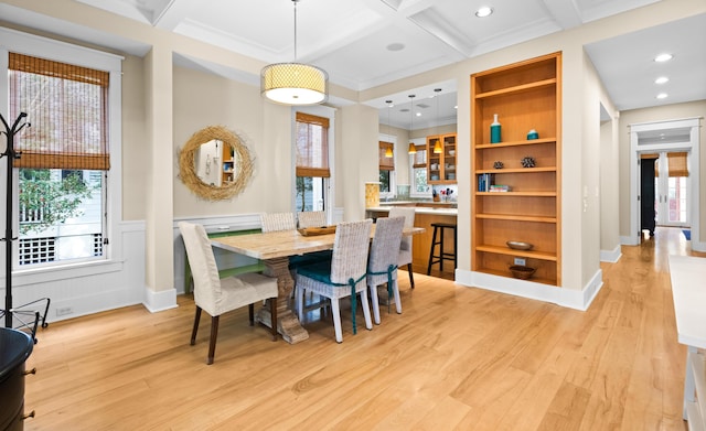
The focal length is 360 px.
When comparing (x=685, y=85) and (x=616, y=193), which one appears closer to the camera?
(x=685, y=85)

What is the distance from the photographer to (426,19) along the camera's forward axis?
3449 millimetres

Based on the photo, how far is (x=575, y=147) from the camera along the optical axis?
11.7 feet

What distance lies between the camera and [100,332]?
3.02 m

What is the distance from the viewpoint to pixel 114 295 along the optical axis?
363cm

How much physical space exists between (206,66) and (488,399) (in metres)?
4.17

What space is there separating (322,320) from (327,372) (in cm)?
97

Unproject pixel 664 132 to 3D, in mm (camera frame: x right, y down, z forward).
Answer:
(6189, -1643, 7066)

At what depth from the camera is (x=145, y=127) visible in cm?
376

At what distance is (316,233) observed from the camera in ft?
11.3

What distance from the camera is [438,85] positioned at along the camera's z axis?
4695 millimetres

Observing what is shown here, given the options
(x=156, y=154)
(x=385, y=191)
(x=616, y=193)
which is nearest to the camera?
(x=156, y=154)

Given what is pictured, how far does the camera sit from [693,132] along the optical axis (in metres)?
6.15

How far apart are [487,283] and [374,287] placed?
177 cm

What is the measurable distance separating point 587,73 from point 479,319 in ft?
9.20

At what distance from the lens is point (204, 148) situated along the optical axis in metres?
4.25

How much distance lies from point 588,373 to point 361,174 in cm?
408

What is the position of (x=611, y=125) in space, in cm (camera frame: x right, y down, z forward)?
(423, -148, 582)

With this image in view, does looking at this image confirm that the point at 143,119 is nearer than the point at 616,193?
Yes

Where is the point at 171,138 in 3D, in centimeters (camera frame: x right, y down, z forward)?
(-184, -78, 361)

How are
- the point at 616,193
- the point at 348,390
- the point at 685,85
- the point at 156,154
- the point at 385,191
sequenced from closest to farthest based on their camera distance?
the point at 348,390 < the point at 156,154 < the point at 685,85 < the point at 616,193 < the point at 385,191

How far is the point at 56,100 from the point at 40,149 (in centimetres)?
48
